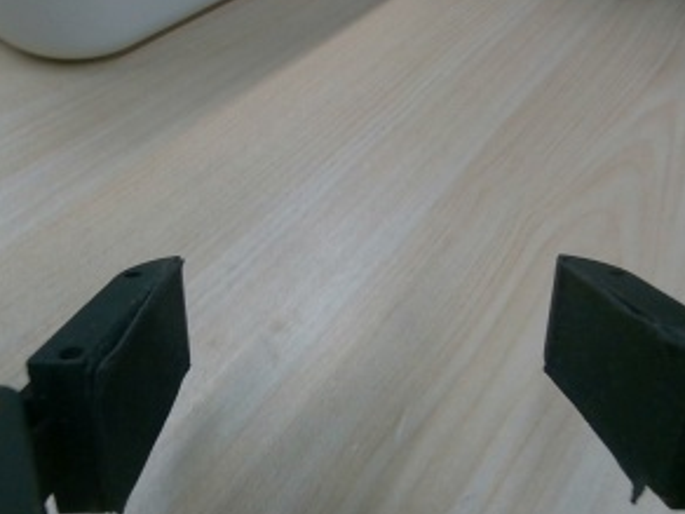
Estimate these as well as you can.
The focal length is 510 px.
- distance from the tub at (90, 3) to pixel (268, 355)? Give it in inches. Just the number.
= 4.9
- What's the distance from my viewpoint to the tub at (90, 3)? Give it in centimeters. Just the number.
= 15.6
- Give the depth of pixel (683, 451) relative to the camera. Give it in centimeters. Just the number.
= 6.9
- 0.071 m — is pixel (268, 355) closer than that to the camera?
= No.
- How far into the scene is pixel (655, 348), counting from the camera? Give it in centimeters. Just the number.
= 7.2
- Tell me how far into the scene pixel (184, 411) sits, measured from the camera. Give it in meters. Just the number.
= 0.122
